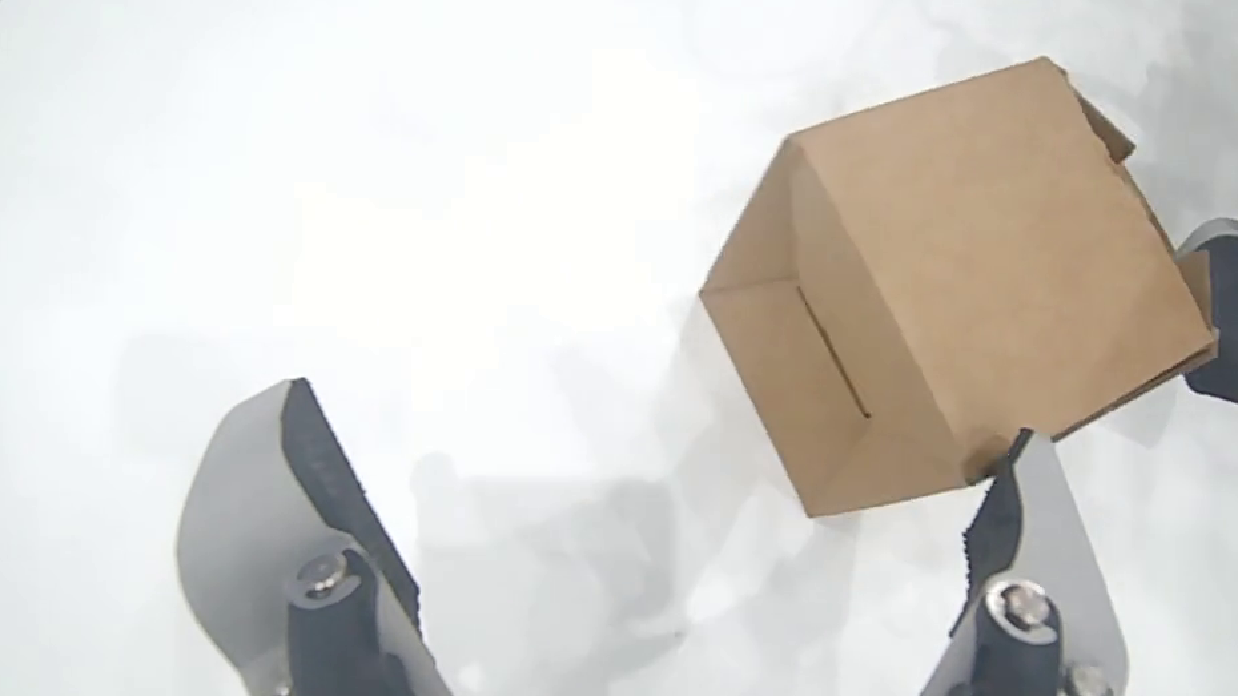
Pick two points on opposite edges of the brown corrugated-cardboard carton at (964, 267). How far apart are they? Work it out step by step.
Physical size: about 10.9 cm
Edges: (743, 378), (1133, 184)
Apparent size = sqrt((1133 - 743)^2 + (378 - 184)^2) = 436 px
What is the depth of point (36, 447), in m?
0.155
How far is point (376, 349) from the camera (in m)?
0.180
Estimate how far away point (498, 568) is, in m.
0.172
